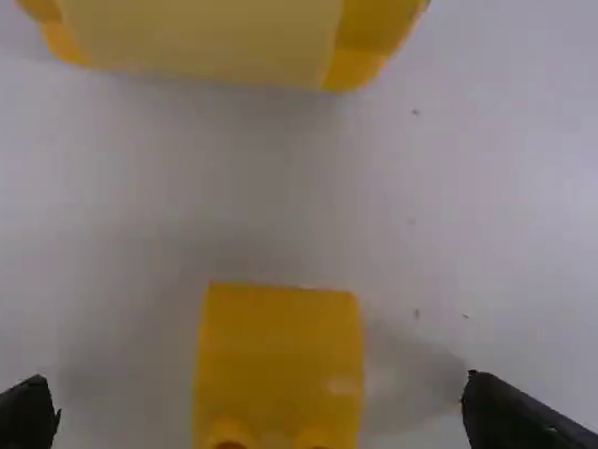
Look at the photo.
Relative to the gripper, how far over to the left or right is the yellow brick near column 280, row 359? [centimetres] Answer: 0.3 cm to the right
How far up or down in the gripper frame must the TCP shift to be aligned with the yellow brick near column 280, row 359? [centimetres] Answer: 2.2 cm up
